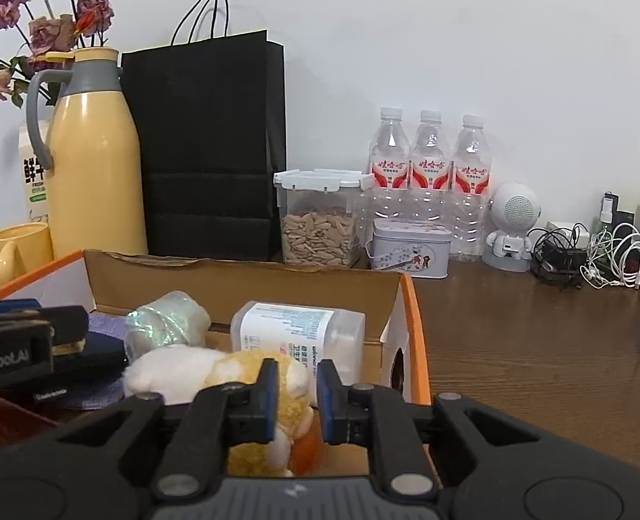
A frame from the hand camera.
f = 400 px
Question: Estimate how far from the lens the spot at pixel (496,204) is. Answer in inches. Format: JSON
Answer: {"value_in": 22.0}

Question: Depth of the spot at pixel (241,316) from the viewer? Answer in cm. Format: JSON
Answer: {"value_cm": 25.4}

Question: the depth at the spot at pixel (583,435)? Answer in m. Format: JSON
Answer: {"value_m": 0.218}

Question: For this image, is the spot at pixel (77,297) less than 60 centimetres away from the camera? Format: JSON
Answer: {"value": true}

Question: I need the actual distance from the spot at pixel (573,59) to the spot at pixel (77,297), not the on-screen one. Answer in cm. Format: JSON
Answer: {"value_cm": 79.0}

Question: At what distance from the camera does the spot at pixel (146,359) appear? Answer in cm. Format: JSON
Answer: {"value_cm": 22.4}

